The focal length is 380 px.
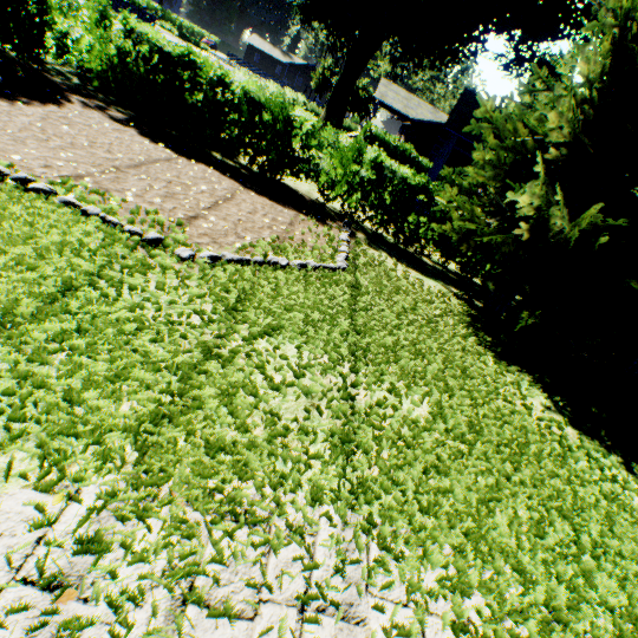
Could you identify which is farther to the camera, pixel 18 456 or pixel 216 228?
pixel 216 228

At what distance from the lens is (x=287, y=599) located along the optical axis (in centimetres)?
211

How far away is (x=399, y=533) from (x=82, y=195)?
505 cm

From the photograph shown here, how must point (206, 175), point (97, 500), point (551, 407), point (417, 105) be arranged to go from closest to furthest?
point (97, 500) → point (551, 407) → point (206, 175) → point (417, 105)

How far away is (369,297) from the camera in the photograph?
607cm

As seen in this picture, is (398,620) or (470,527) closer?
(398,620)

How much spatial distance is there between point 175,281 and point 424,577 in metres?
3.55

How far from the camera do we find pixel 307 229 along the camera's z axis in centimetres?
782

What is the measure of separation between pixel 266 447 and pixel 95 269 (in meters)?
2.44

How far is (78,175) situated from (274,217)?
3236 millimetres

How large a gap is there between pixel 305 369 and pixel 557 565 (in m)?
2.77

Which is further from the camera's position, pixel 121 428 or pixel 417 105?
pixel 417 105

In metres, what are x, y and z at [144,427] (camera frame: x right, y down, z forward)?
(-1.14, 0.72, 2.58)

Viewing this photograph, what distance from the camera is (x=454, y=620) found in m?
2.38

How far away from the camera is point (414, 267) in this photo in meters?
9.06

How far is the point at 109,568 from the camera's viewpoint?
1.89 meters

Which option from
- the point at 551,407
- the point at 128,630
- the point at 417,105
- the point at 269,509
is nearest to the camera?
the point at 128,630

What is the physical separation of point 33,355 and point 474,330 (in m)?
6.62

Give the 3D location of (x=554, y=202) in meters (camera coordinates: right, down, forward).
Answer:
(4.00, -1.97, 6.15)

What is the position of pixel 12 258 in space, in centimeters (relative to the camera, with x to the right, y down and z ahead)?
(-255, -51, 332)

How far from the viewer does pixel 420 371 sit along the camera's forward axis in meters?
4.79

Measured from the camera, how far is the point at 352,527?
2.64m

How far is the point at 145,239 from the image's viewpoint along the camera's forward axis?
14.8 feet
